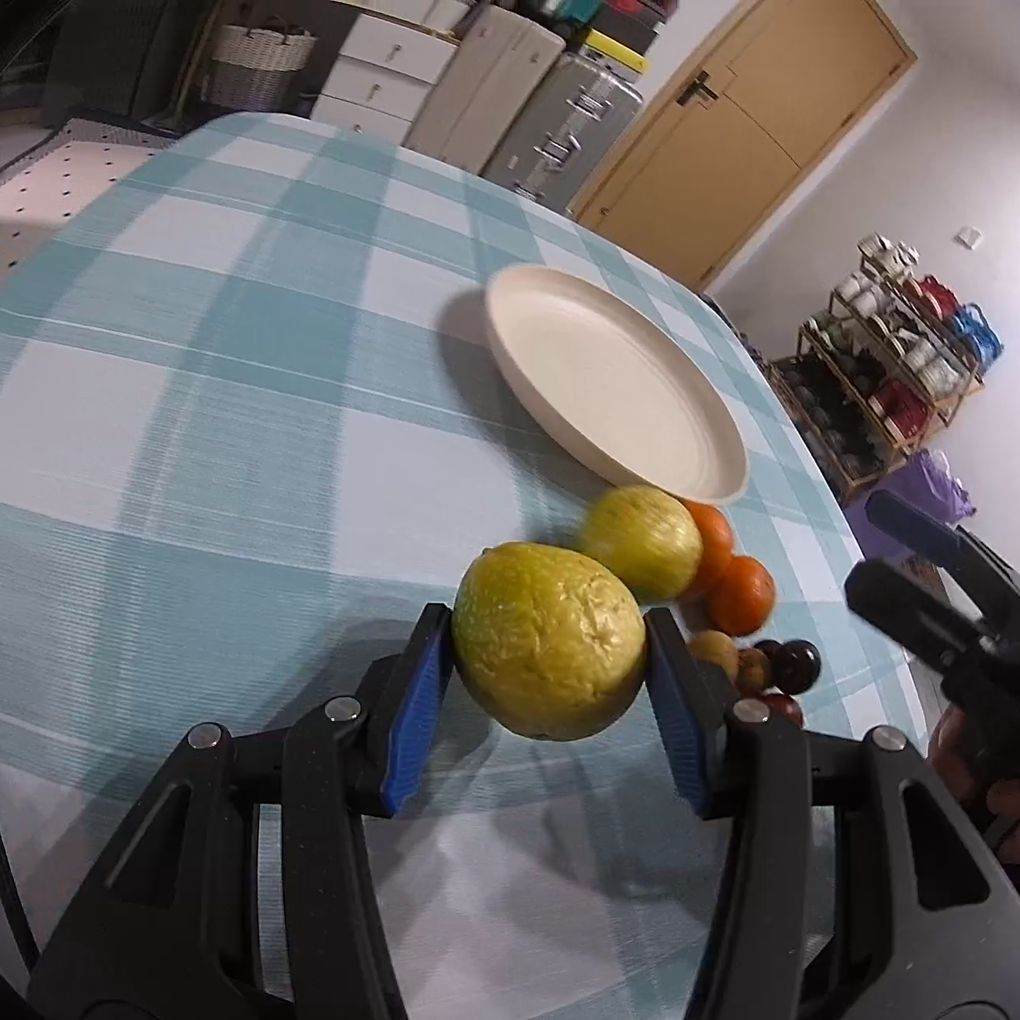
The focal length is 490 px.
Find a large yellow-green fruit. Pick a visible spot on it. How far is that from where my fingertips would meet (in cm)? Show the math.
Where the fingertips would meet: at (546, 618), depth ~ 13.1 cm
Large yellow-green fruit: at (549, 635), depth ~ 10.2 cm
Forward = object depth - fingertip depth = 10.2 - 13.1 = -2.9 cm
Right of the fingertips ~ 0.1 cm
Down from the fingertips ~ -0.4 cm
Total distance = sqrt(forward**2 + right**2 + down**2) = sqrt((-2.9)**2 + 0.1**2 + (-0.4)**2) = 2.9 cm
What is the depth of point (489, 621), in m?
0.107
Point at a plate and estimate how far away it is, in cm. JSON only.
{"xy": [597, 373], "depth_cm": 29.7}
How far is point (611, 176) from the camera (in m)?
1.856
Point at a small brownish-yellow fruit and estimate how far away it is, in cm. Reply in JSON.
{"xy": [710, 646], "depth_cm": 18.4}
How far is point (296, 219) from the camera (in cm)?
23.3
